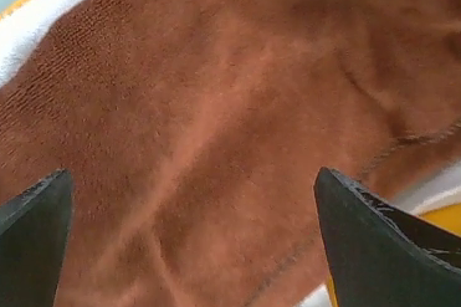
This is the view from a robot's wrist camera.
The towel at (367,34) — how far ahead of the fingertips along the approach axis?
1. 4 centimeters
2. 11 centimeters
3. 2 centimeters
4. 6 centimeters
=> 2. 11 centimeters
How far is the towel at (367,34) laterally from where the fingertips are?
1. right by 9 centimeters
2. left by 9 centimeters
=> 1. right by 9 centimeters
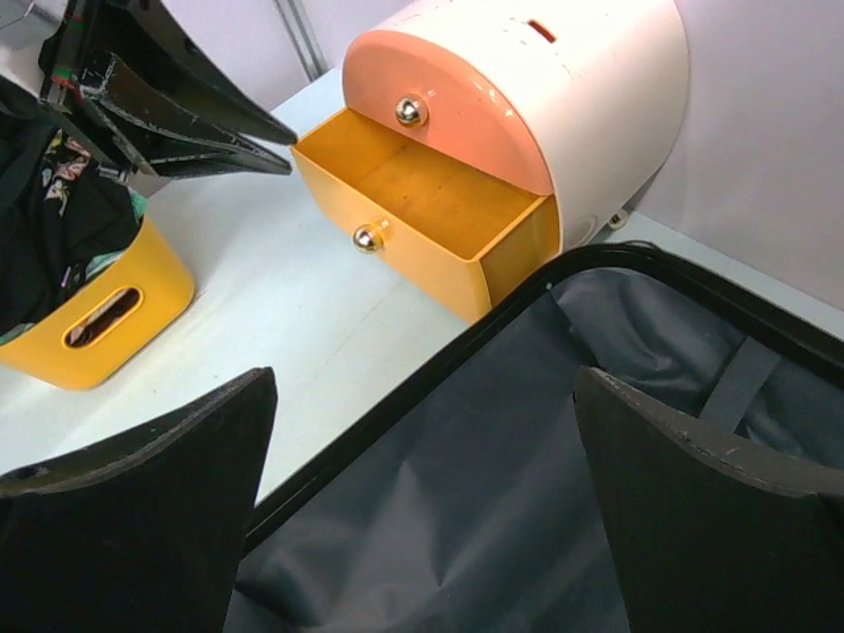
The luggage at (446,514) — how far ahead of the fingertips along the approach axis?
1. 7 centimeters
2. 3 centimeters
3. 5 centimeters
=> 3. 5 centimeters
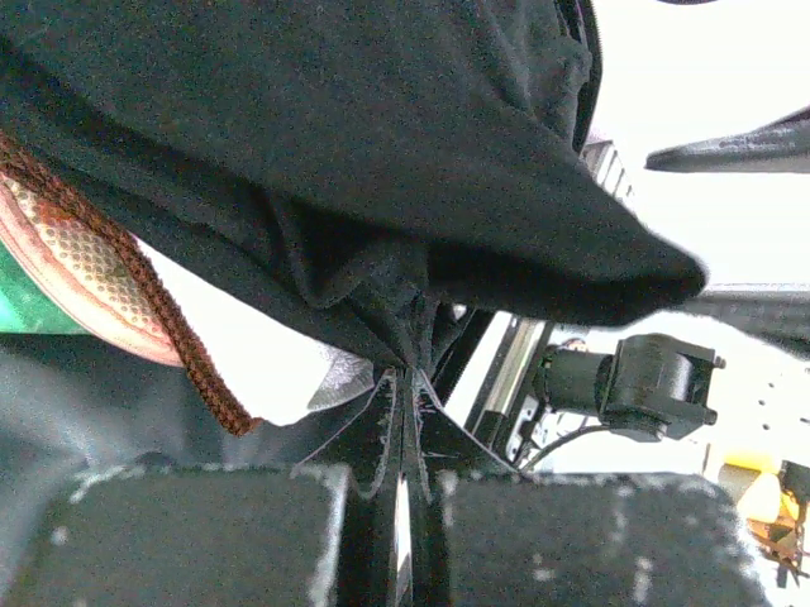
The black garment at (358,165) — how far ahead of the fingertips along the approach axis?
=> 3 centimeters
